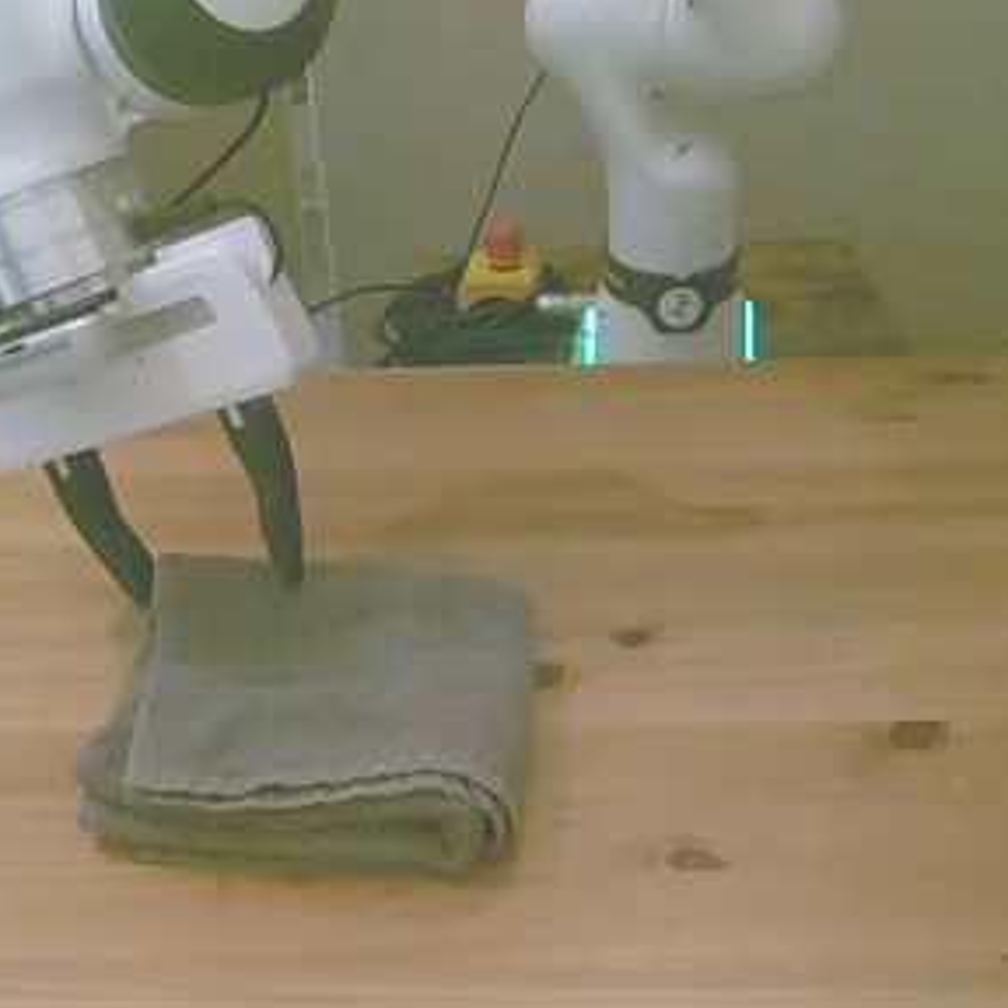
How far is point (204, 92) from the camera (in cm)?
59.1
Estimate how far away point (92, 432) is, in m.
0.686
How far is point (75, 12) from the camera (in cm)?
64.2
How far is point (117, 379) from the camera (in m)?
0.669
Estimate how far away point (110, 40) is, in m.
0.608
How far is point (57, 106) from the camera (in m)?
0.625
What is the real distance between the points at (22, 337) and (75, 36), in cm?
14.5
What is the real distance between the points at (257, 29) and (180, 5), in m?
0.032
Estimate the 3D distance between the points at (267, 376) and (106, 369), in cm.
8.6
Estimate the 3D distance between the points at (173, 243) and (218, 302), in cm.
3.9
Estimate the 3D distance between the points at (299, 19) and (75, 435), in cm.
23.8
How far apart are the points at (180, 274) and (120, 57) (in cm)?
9.8
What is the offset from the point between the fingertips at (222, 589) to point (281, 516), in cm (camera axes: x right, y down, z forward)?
3.5, -3.9, -3.2
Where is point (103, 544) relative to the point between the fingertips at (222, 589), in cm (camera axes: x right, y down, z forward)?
-6.2, -2.4, -0.2
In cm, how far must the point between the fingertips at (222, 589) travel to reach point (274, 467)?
8.0
